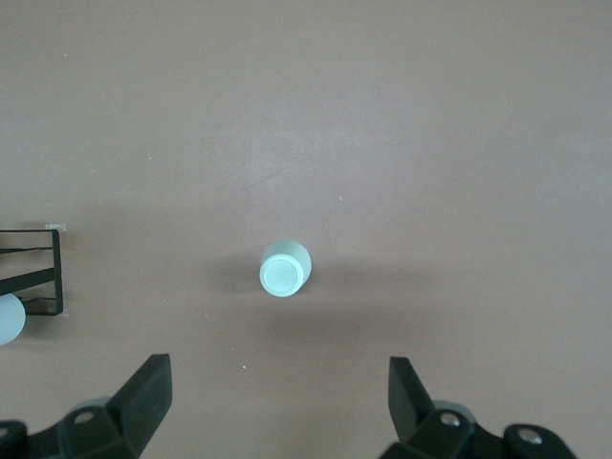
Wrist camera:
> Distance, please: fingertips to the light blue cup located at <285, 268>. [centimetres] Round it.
about 31 cm
